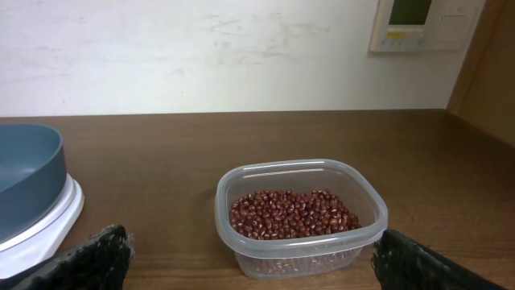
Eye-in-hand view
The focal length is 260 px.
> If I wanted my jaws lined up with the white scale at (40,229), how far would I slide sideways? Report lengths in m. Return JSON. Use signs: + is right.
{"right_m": -0.225}
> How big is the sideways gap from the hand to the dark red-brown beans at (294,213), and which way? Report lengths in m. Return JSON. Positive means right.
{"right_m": 0.041}
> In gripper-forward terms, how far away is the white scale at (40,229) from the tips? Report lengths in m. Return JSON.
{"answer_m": 0.135}
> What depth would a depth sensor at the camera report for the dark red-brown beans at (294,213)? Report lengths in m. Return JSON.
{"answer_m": 0.281}
